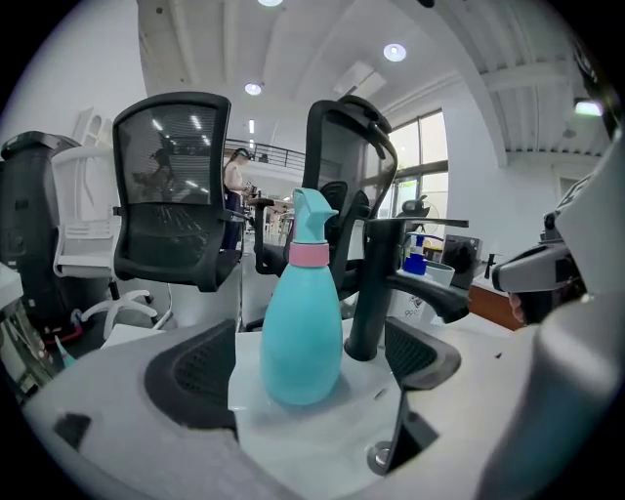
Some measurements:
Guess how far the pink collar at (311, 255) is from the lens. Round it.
The depth is 0.1 metres.

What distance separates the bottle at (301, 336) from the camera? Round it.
Depth: 0.1 metres.

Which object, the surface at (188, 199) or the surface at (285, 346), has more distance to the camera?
the surface at (188, 199)

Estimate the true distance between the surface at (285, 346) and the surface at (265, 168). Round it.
Roughly 5.8 metres.

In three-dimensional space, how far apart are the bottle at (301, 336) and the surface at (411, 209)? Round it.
Straight line: 1.6 metres.

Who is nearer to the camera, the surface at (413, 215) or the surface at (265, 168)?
The closer one is the surface at (413, 215).

